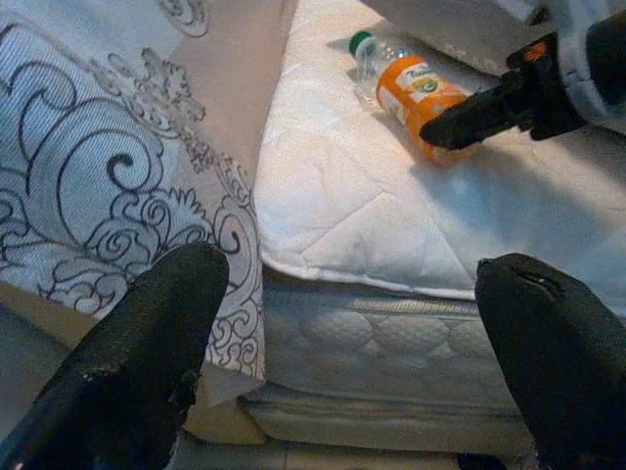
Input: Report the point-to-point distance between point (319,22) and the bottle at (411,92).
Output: My estimate is 0.249m.
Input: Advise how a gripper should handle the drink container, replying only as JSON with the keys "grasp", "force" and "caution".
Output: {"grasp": "close the fingers around the middle of the body", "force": "gentle but firm", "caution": "avoid squeezing hard, as the plastic may deform"}
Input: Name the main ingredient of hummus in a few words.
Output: Chickpeas
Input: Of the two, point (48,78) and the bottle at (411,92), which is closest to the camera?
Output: Should be point (48,78).
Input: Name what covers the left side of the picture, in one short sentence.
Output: It is a piece of light fabric with a dark swirling floral pattern.
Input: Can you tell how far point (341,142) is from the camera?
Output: It's about 0.360m away.
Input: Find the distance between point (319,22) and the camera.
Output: Depth: 0.509m.
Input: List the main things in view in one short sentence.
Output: An orange drink bottle, a white quilted mattress, patterned fabric and black gripper parts are in view.
